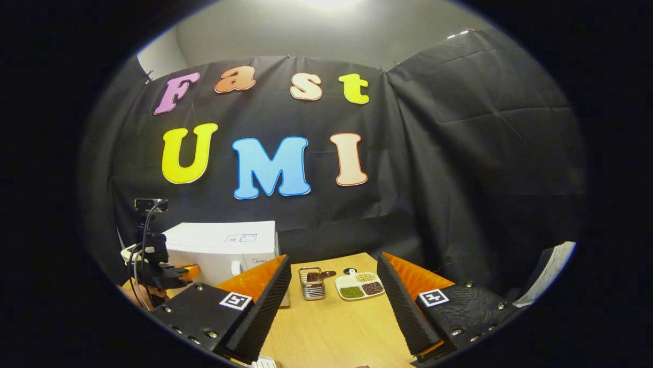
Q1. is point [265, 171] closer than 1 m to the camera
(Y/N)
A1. Y

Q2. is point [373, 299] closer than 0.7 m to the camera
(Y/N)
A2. Y

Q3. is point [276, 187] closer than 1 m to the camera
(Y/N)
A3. Y

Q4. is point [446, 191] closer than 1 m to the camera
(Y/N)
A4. Y

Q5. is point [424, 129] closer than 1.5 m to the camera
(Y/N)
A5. Y

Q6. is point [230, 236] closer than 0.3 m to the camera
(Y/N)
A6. N

